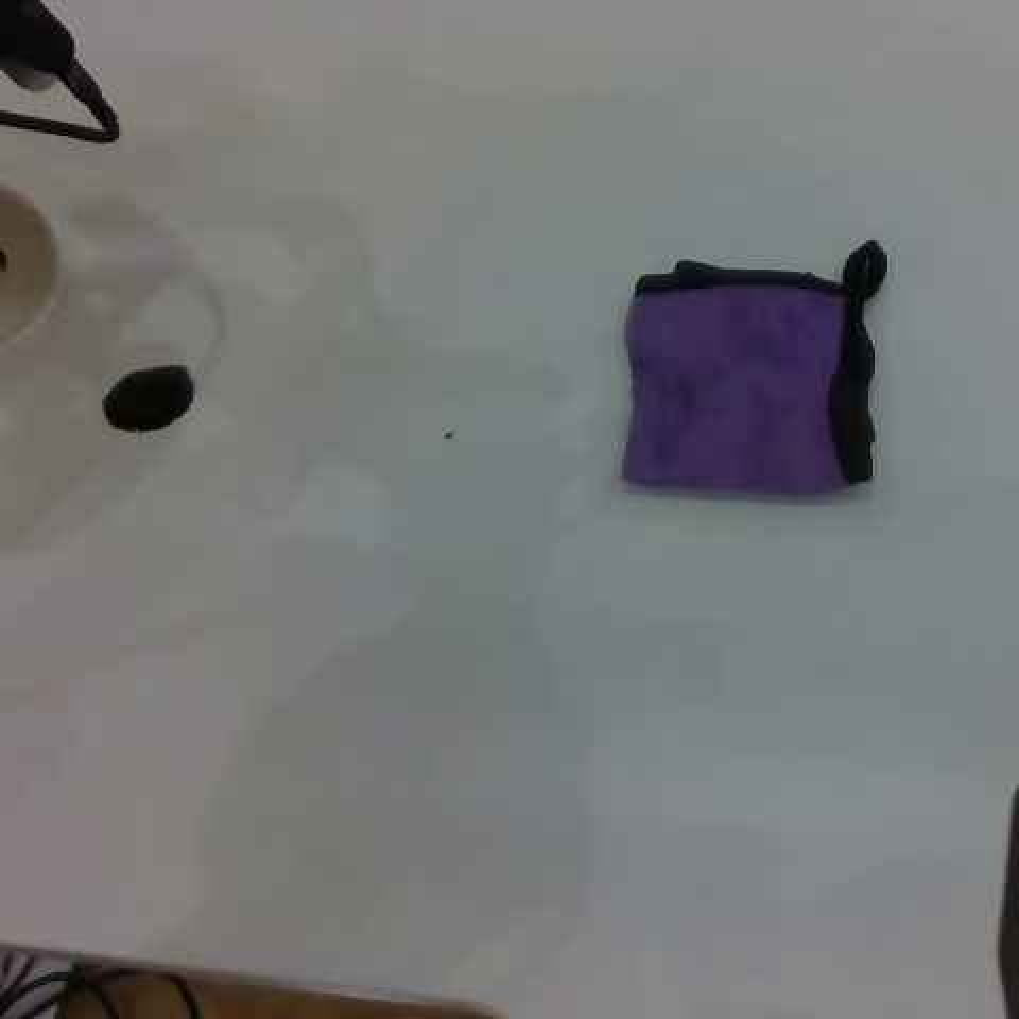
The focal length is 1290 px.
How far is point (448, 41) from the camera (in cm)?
74.2
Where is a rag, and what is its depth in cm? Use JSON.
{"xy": [733, 408], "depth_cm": 57.8}
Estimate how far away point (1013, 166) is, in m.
0.651
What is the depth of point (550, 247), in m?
0.652
